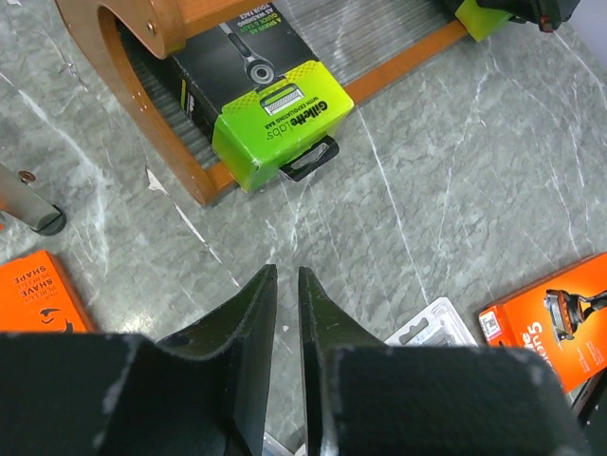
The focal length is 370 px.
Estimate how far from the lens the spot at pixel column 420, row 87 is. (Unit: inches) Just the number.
16.4

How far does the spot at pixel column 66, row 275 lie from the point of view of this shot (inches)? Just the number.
10.7

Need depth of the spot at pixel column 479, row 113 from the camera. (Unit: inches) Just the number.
17.1

